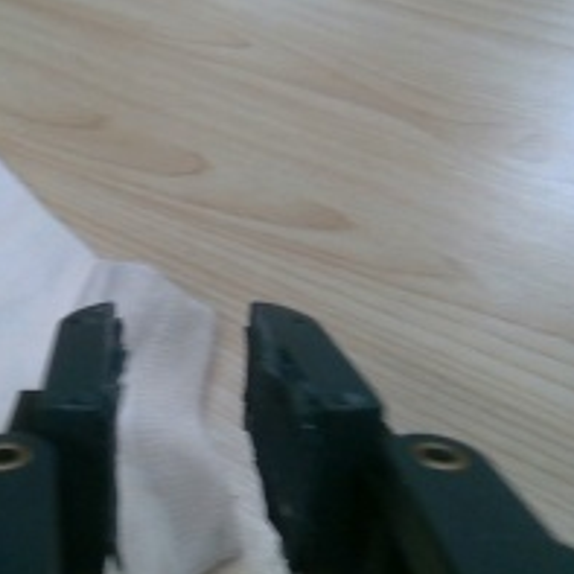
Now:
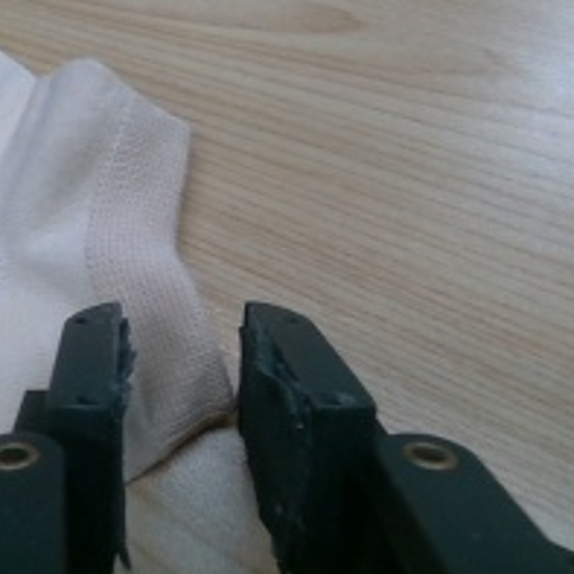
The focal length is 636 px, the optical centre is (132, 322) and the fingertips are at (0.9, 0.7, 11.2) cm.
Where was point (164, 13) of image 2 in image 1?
[195, 200]
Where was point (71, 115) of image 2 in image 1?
[128, 308]
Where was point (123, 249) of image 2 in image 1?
[161, 418]
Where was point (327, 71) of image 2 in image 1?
[323, 264]
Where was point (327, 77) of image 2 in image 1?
[322, 270]
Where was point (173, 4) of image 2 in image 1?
[202, 192]
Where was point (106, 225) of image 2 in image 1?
[148, 397]
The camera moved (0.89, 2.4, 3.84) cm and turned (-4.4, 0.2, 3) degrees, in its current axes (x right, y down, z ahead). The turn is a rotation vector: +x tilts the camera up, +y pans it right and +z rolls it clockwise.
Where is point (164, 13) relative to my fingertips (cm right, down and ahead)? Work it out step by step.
In image 1: (195, 200)
Lens distortion: small
Without the rotation = (195, 200) rotated by (4.4, -0.2, -3) degrees = (186, 145)
Parallax in y = 145 - 13 = 132 px
Pixels from centre = 145 - 322 = -177 px
Depth = (focal length * move down - pixels from centre * move ahead) / parallax = (636 * 2.4 - (-177) * 3.84) / 132 = (1526.4 - (-679.68)) / 132 = 2206.08 / 132 = 16.7 cm
Right of the camera = (x - centre x) * depth / focal length = (164 - 132) * 16.7 / 636 = 0.8 cm
Down from the camera = (y - centre y) * depth / focal length = (13 - 322) * 16.7 / 636 = -8.1 cm
From the fingertips = (right, down, depth) - fingertips = (0.8, -8.1, 16.7) - (0.9, 0.7, 11.2) = (-0.1, -8.8, 5.5) cm
Between the fingers? no
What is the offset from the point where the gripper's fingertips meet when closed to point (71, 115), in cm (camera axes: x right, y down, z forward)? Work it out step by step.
In image 1: (128, 308)
Lens distortion: small
Without the rotation = (128, 308) rotated by (4.4, -0.2, -3) degrees = (124, 259)
Parallax in y = 259 - 115 = 144 px
Pixels from centre = 259 - 322 = -63 px
Depth = (focal length * move down - pixels from centre * move ahead) / parallax = (636 * 2.4 - (-63) * 3.84) / 144 = (1526.4 - (-241.92)) / 144 = 1768.32 / 144 = 12.3 cm
Right of the camera = (x - centre x) * depth / focal length = (71 - 132) * 12.3 / 636 = -1.2 cm
Down from the camera = (y - centre y) * depth / focal length = (115 - 322) * 12.3 / 636 = -4.0 cm
From the fingertips = (right, down, depth) - fingertips = (-1.2, -4.0, 12.3) - (0.9, 0.7, 11.2) = (-2.1, -4.7, 1.1) cm
Between the fingers? no
